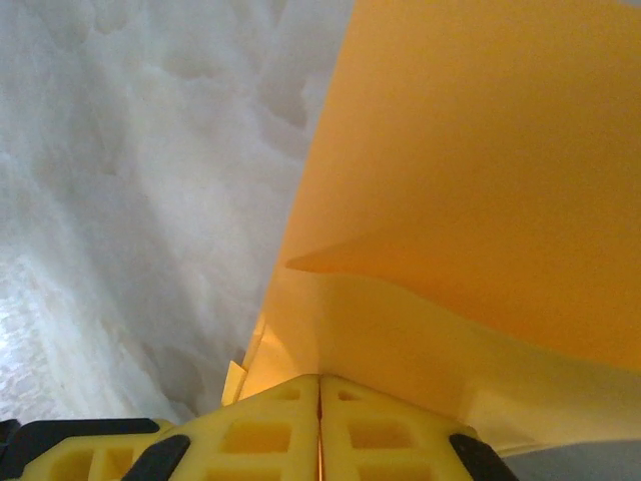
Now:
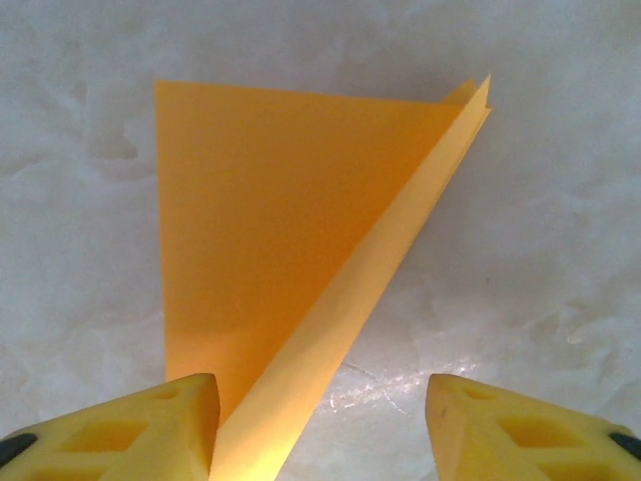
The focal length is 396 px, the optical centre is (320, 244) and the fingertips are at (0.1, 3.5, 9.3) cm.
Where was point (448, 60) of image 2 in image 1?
out of view
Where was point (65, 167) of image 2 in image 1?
[232, 98]
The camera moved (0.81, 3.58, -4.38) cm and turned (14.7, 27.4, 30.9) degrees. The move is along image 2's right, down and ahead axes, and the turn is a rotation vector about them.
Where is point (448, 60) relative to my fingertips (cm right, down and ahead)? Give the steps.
In image 1: out of view, so can't triangulate
Estimated depth ≈ 10.4 cm
Right of the camera = (x - centre x) * depth / focal length = (448 - 320) * 10.4 / 396 = 3.4 cm
Down from the camera = (y - centre y) * depth / focal length = (60 - 244) * 10.4 / 396 = -4.8 cm
Offset = (right, down, depth) - fingertips = (3.4, -4.8, 10.4) - (0.1, 3.5, 9.3) = (3.3, -8.3, 1.1) cm
Would the fingertips close on that exact spot? no
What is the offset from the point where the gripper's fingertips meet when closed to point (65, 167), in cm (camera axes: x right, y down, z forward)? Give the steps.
In image 1: (232, 98)
Lens distortion: small
Without the rotation = (232, 98) rotated by (-14.7, -27.4, -30.9) degrees = (-49, 316)
Parallax in y = 316 - 167 = 149 px
Pixels from centre = 316 - 244 = 72 px
Depth = (focal length * move down - pixels from centre * move ahead) / parallax = (396 * 3.58 - 72 * (-4.38)) / 149 = (1417.68 - (-315.36)) / 149 = 1733.04 / 149 = 11.6 cm
Right of the camera ≈ -7.6 cm
Down from the camera ≈ -2.3 cm
Offset = (right, down, depth) - fingertips = (-7.6, -2.3, 11.6) - (0.1, 3.5, 9.3) = (-7.7, -5.8, 2.3) cm
Would the fingertips close on that exact spot? no
